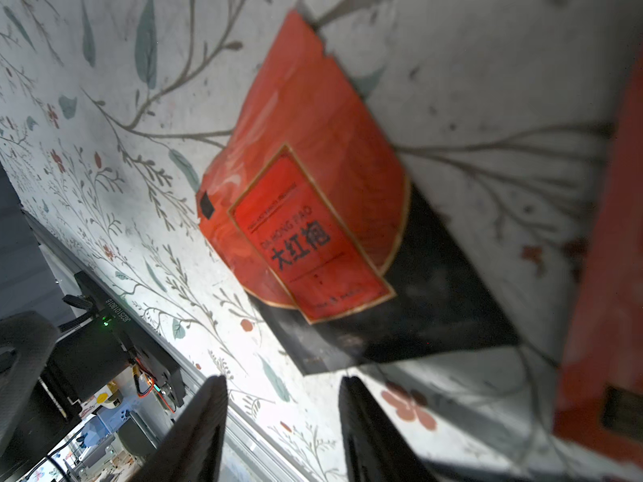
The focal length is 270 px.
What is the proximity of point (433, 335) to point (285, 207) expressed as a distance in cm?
5.6

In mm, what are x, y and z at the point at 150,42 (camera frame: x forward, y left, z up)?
(88, 62, 67)

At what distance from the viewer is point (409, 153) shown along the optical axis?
0.064 metres

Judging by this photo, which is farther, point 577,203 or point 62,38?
point 62,38

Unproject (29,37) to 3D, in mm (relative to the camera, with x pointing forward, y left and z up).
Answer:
(131, 168, 109)

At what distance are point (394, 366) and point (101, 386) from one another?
12.69 inches

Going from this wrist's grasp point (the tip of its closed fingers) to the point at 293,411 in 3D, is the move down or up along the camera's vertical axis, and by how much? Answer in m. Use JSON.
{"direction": "down", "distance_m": 0.038}

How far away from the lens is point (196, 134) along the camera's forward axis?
0.316ft

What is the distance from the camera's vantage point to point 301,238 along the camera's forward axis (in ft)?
0.293

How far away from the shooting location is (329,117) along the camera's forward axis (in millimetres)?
68

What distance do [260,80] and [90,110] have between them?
0.123 meters

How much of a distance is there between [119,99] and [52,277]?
1.778ft

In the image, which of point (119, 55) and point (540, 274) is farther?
point (119, 55)

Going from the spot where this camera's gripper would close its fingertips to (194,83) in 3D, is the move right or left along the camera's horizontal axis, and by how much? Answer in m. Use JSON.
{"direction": "left", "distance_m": 0.031}

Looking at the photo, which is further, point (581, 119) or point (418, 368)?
point (418, 368)

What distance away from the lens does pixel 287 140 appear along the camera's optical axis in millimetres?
77

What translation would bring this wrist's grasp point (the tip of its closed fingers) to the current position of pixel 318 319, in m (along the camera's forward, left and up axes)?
(0.009, -0.011, 0.021)

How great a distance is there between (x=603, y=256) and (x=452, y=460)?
0.268 feet

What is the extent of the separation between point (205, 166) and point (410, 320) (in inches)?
3.48

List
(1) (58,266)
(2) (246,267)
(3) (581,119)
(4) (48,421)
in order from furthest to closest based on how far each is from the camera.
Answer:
(1) (58,266), (4) (48,421), (2) (246,267), (3) (581,119)

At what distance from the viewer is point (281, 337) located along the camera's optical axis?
0.124m

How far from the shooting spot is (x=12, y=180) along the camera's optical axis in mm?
307

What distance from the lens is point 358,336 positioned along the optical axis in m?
0.097

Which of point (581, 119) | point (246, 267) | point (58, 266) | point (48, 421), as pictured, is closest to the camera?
point (581, 119)

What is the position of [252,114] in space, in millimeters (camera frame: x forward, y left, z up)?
(78, 21, 35)

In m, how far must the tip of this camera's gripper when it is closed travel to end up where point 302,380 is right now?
0.037

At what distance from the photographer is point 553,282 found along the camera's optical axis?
0.199ft
